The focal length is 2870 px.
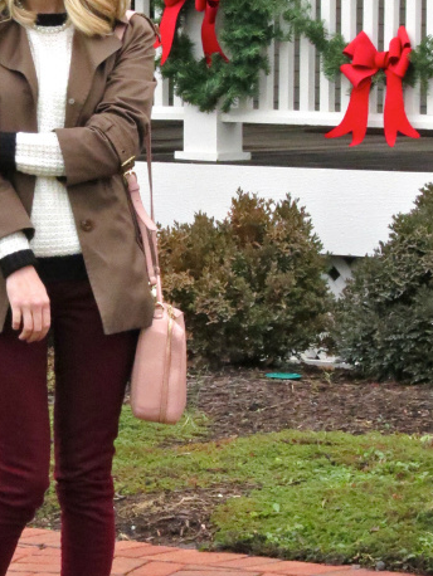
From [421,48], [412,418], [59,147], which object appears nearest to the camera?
[59,147]

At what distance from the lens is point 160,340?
247 inches

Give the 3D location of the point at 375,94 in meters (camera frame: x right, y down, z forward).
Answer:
(0.77, -0.93, 13.79)

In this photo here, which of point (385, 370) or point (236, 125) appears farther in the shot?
point (236, 125)

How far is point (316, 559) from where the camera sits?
8432 millimetres

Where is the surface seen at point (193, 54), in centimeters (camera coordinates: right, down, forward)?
(-12, -116, 1422)

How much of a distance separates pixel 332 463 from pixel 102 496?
3.62 m

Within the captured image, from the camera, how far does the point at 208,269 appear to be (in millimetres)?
12686

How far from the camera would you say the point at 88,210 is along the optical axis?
246 inches

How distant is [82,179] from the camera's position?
617 cm

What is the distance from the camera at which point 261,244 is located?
13001 mm

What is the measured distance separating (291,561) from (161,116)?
6533 millimetres

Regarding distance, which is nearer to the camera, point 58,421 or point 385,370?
point 58,421

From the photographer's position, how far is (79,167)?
6.15m

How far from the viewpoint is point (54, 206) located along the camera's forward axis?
6.23 metres

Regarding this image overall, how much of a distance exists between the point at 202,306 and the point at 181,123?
753cm

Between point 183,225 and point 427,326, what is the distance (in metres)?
1.67

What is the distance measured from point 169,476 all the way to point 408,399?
2.11 meters

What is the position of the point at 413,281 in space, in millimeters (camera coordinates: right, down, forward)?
(835, -29, 12179)

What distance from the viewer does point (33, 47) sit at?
632cm

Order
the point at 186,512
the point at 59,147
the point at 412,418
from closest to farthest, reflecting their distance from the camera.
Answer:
the point at 59,147 < the point at 186,512 < the point at 412,418

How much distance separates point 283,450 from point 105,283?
13.3 feet

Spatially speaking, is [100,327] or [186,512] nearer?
[100,327]
